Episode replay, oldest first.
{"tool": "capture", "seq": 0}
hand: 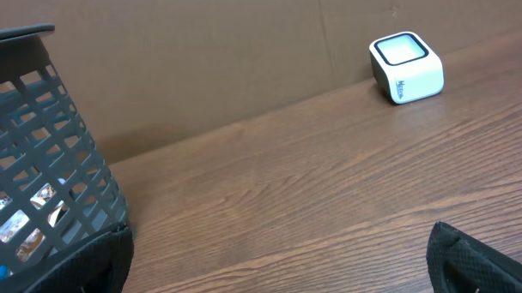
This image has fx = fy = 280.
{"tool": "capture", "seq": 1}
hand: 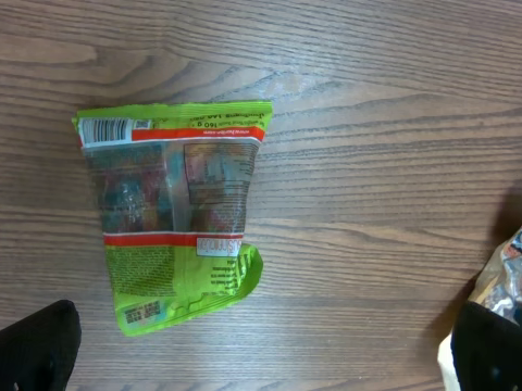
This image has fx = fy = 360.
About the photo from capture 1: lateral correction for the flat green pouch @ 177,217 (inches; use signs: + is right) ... -2.3
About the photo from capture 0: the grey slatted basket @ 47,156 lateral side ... left
